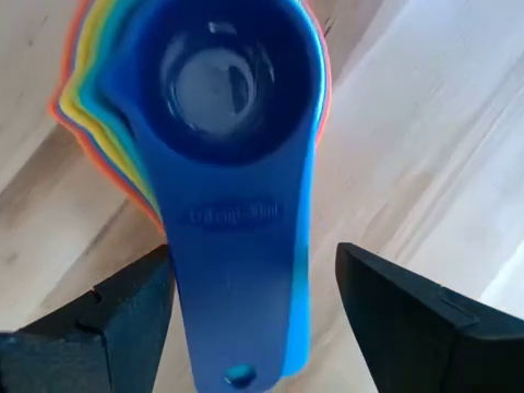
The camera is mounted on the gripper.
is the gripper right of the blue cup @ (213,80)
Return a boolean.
true

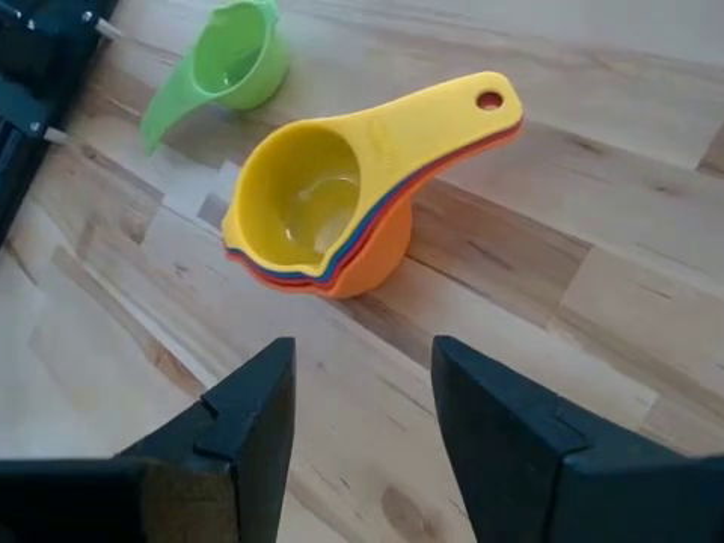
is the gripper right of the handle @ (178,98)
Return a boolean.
true

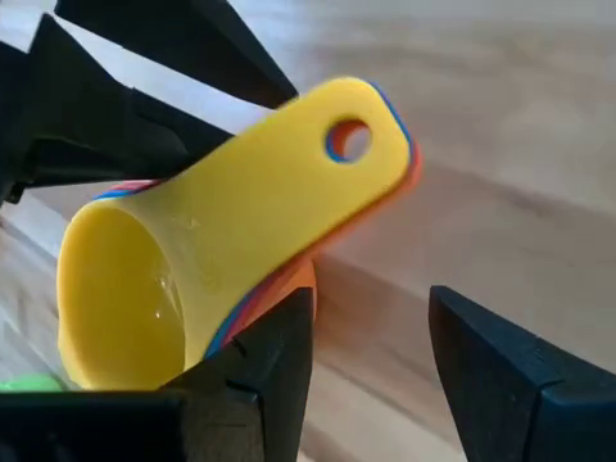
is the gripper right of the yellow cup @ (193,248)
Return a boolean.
true

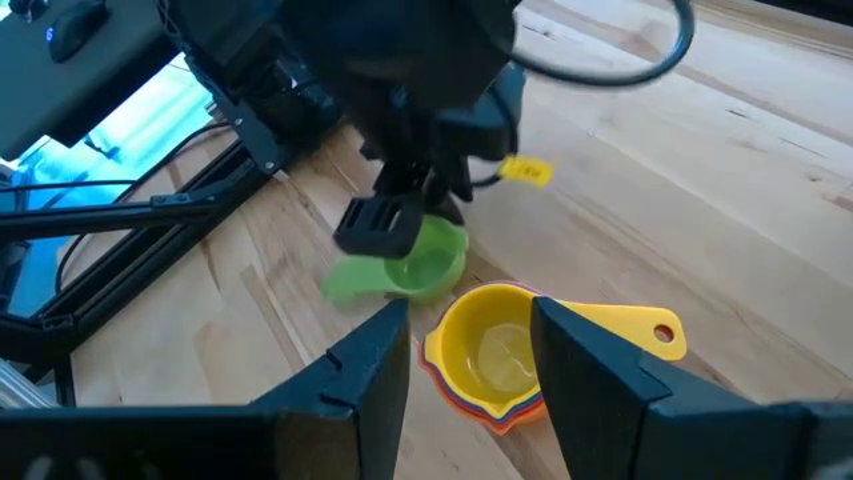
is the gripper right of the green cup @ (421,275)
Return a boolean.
true

